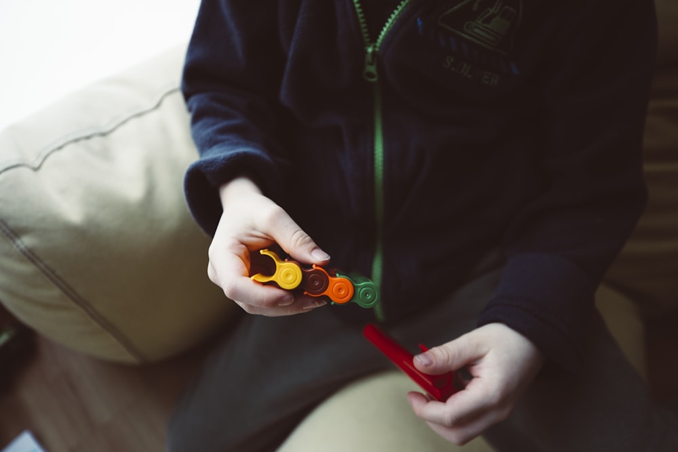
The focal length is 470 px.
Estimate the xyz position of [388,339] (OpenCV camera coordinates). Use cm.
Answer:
(5, 11, 47)

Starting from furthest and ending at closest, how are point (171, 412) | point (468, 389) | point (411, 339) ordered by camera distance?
1. point (171, 412)
2. point (411, 339)
3. point (468, 389)

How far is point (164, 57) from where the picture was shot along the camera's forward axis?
24.4 inches

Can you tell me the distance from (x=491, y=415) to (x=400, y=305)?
157mm

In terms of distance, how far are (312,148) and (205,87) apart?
134 millimetres

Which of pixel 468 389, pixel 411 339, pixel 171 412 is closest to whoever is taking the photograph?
pixel 468 389

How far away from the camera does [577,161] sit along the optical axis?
1.68 feet

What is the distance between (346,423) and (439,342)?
15cm

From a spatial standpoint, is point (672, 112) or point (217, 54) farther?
point (672, 112)

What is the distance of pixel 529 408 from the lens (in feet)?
1.76

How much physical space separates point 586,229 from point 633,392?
0.19 meters

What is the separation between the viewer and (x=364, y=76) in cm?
49

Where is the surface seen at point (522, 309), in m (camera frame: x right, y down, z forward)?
(0.19, 0.09, 0.48)

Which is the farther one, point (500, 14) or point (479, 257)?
point (479, 257)

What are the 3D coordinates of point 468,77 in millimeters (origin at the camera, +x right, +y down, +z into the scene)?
(134, -153, 484)

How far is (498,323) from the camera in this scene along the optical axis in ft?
1.61

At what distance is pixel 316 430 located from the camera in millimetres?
572

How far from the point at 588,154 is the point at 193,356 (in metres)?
0.64

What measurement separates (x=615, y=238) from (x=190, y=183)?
455 millimetres

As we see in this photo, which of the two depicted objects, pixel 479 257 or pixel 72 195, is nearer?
pixel 72 195

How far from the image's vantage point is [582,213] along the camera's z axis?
52 centimetres

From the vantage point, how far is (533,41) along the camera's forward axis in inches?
18.5

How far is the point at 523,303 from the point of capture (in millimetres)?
486
